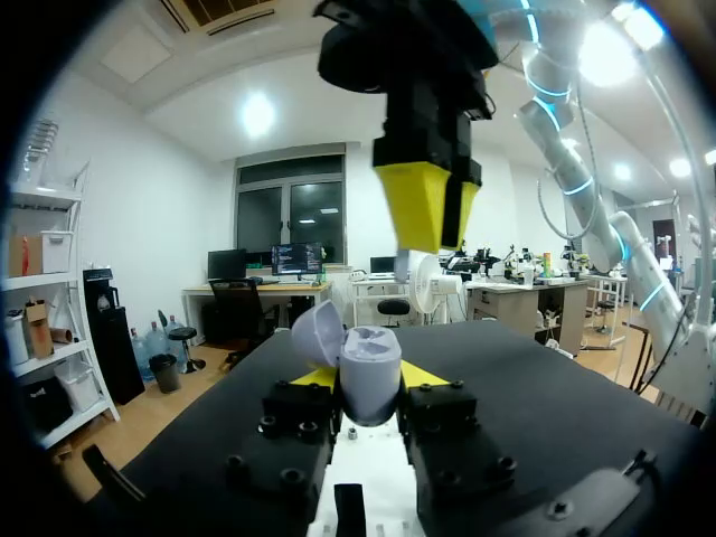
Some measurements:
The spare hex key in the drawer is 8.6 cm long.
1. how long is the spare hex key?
8.6 cm
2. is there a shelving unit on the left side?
yes, a white one
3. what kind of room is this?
a lab or workshop with desks
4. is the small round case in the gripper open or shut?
It's open, with its lid tipped back.
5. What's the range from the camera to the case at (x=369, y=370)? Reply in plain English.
0.08 m or so.
